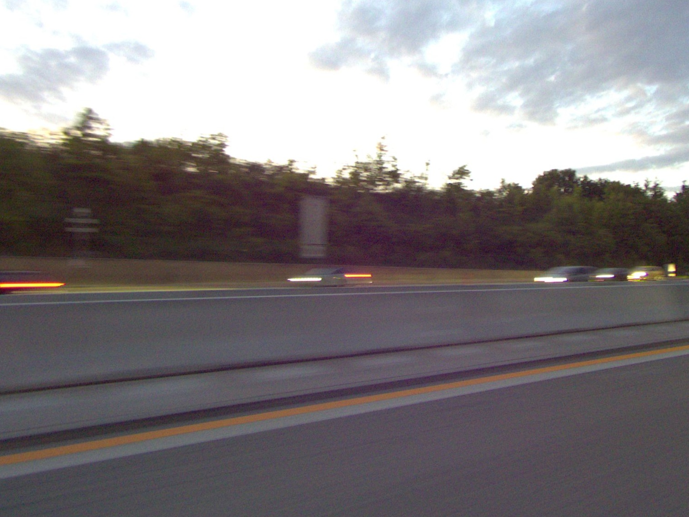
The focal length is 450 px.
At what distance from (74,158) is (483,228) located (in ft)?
127

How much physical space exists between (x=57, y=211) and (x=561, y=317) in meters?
33.6

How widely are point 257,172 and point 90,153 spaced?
14.1m

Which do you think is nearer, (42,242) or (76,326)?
(76,326)

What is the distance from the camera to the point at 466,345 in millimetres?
7089

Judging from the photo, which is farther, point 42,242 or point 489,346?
point 42,242

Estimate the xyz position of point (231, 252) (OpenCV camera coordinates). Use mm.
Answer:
(-8502, -465, 35043)

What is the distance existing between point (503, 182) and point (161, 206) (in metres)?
44.9

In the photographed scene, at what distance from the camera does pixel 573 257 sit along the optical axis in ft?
170

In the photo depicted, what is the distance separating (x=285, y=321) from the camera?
6013 mm

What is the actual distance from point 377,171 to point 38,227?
3143 centimetres

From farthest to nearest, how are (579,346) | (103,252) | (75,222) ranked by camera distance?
(103,252) > (75,222) > (579,346)

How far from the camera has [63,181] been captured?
35.4 meters

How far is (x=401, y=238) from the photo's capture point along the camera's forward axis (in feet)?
140

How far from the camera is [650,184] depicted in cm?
6470

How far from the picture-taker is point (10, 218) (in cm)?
2880

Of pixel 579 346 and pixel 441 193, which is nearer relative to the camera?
pixel 579 346

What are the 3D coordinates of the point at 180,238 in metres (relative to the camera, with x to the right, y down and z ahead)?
(-12.29, -1.49, 35.13)

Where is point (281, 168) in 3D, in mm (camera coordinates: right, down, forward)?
(-6521, -9116, 48345)

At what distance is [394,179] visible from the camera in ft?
187

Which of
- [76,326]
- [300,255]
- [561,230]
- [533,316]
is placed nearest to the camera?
[76,326]

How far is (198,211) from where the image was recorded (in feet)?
121

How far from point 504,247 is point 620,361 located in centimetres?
4402
